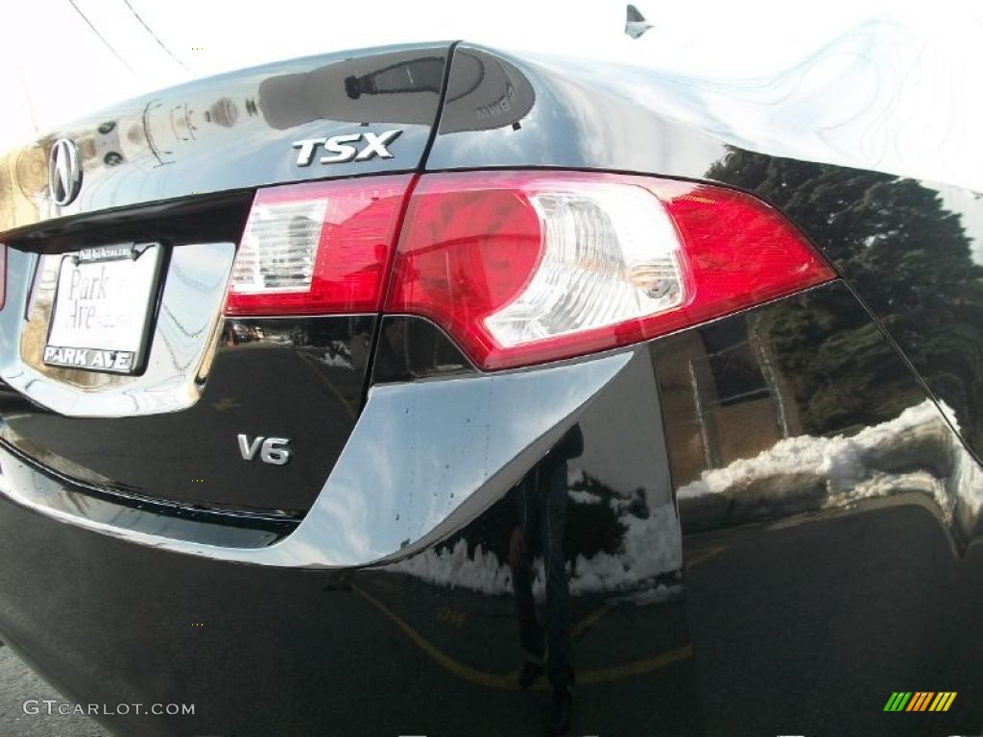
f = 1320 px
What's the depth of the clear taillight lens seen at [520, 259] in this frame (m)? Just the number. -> 1.32
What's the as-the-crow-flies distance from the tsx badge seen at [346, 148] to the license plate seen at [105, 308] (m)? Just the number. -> 0.46
